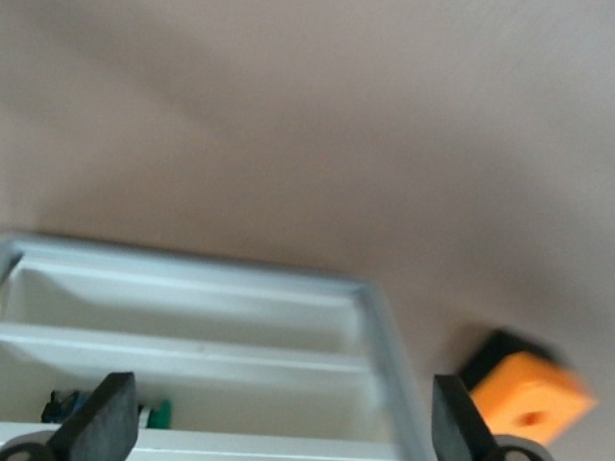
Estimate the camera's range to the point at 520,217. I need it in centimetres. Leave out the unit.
39.4
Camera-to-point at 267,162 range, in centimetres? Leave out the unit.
35.4
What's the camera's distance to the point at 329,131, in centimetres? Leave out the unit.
34.4
